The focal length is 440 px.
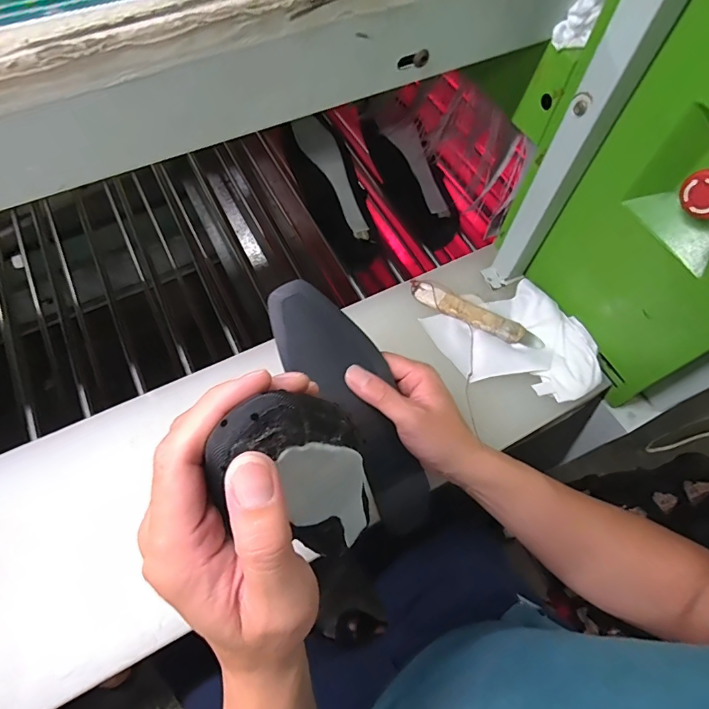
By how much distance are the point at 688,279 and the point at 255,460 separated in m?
0.41

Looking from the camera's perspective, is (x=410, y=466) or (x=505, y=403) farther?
(x=505, y=403)

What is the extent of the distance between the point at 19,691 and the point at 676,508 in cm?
81.7

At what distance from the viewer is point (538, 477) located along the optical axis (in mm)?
390

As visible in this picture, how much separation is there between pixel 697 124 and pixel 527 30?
6.44 inches

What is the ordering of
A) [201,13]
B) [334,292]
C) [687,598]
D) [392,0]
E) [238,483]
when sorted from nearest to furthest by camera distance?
[238,483] < [201,13] < [392,0] < [687,598] < [334,292]

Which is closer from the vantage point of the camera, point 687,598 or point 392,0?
point 392,0

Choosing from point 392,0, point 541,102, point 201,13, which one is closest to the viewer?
point 201,13

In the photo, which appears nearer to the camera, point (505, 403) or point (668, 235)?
point (668, 235)

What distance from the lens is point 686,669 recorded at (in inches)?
9.78

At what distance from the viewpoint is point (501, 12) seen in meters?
0.35

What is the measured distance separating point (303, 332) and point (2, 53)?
0.822ft

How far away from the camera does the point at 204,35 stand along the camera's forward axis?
0.27 metres

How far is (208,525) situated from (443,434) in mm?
237

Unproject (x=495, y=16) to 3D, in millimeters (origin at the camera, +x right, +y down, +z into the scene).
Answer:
(114, -275, 354)

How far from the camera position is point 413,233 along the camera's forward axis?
0.69 meters

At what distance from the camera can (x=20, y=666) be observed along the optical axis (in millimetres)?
379

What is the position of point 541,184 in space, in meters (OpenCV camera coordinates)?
(0.192, -0.175, 0.450)

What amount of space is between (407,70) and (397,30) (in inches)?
1.32

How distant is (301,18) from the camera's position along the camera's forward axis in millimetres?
284

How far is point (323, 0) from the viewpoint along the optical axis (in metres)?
0.28

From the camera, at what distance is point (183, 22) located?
257 mm

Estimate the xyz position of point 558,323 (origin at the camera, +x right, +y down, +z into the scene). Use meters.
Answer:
(0.245, -0.037, 0.524)
